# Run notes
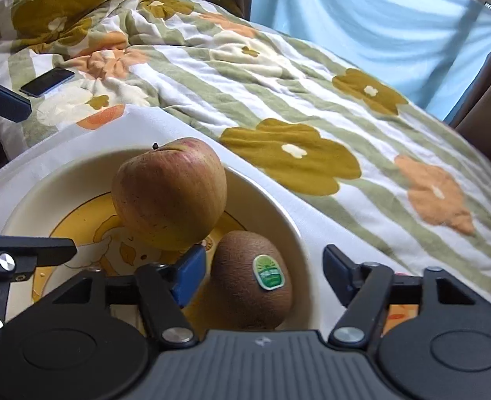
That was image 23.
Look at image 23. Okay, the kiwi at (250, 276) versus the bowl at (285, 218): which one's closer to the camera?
kiwi
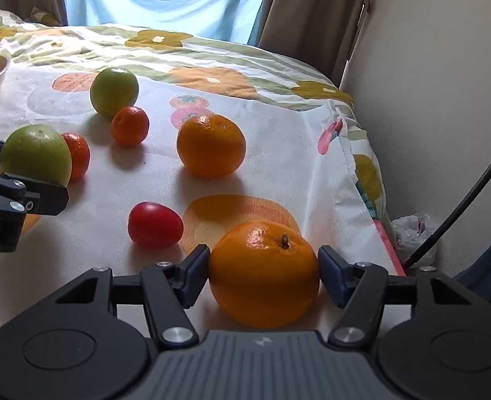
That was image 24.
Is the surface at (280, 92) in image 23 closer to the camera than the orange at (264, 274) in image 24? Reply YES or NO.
NO
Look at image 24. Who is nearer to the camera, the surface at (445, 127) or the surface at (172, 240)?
surface at (172, 240)
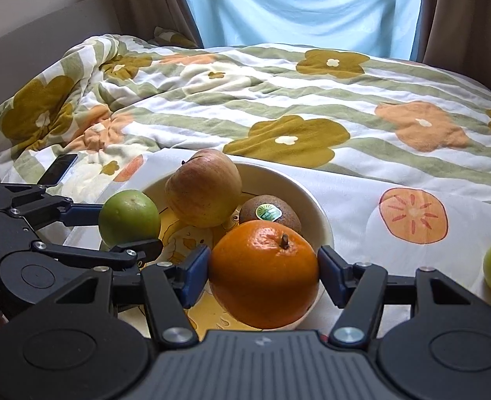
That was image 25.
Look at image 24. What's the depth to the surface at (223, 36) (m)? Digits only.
1.449
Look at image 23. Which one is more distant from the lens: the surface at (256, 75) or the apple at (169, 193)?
surface at (256, 75)
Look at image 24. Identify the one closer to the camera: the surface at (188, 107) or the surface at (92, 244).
surface at (92, 244)
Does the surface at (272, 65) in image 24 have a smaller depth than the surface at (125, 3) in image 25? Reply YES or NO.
YES
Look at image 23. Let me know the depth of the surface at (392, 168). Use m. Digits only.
0.645
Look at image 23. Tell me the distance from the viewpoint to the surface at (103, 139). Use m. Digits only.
0.244
